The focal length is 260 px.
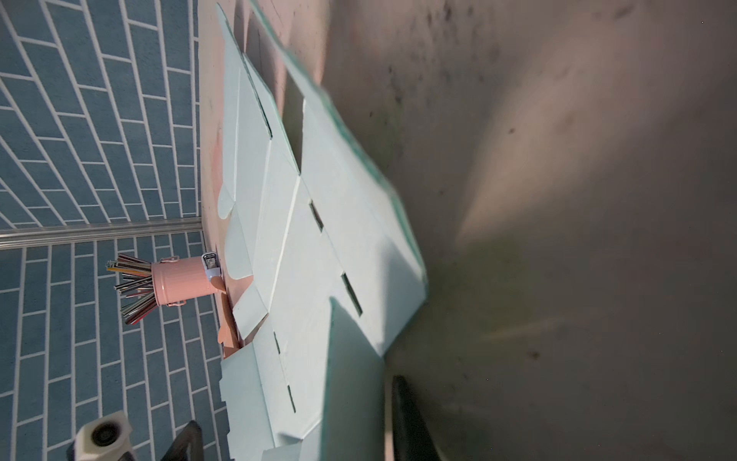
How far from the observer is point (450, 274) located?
73mm

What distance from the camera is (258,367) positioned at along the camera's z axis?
24.4cm

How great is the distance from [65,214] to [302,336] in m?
0.904

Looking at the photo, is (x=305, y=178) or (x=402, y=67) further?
(x=305, y=178)

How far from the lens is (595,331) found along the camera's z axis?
4.8cm

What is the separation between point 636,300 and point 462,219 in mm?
35

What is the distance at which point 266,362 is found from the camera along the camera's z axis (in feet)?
0.746

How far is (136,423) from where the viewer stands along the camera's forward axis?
617 mm

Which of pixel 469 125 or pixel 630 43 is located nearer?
pixel 630 43

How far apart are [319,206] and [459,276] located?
0.075 m

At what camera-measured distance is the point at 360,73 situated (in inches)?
3.66

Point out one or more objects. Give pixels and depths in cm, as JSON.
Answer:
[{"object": "box", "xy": [303, 279], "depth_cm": 15.1}]

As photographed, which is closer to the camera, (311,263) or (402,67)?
(402,67)

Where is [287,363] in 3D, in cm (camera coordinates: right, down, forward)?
(-6.3, 8.2, 18.8)

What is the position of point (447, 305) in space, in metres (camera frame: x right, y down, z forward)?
(0.021, 0.017, 0.075)

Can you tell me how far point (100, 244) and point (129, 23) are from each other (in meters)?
0.608

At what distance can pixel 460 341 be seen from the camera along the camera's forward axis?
0.072 metres

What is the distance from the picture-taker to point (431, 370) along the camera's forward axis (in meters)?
0.083
